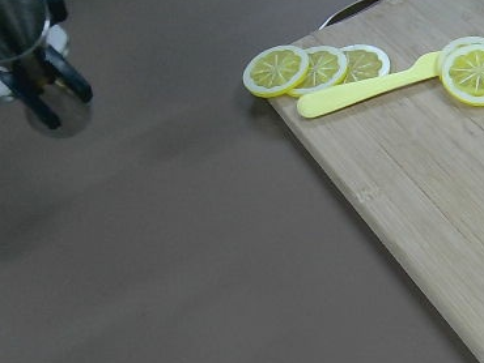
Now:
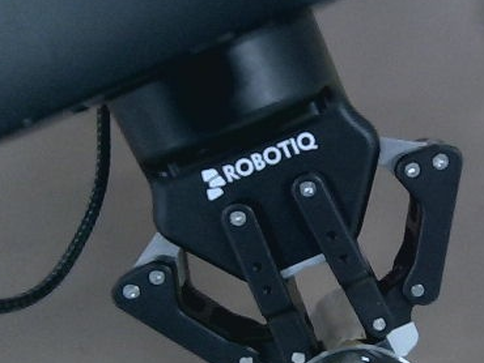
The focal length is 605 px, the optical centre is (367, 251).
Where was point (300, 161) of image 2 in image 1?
moved
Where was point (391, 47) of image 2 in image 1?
[171, 143]
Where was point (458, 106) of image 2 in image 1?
[229, 168]
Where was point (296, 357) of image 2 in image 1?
moved
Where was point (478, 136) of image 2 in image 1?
[247, 184]
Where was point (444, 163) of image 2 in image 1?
moved
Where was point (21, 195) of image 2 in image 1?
out of view
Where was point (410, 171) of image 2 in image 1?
moved
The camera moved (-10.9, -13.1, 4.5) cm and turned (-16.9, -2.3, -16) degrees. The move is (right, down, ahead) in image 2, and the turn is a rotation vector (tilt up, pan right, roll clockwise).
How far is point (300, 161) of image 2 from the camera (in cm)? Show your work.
Match in image 1: it moved, so can't triangulate
Depth: about 18.1 cm
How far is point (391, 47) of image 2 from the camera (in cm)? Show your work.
Match in image 1: (171, 143)
Lens distortion: small
Corrected for the turn = (171, 143) rotated by (16.9, 2.3, 16) degrees = (244, -107)
Disparity in y = -107 - 47 = -154 px
Pixels from centre = -107 - 251 = -358 px
Depth = (focal length * move down - pixels from centre * move ahead) / disparity = (605 * (-13.1) - (-358) * 4.5) / (-154) = (-7925.5 - (-1611)) / (-154) = -6314.5 / (-154) = 41.0 cm
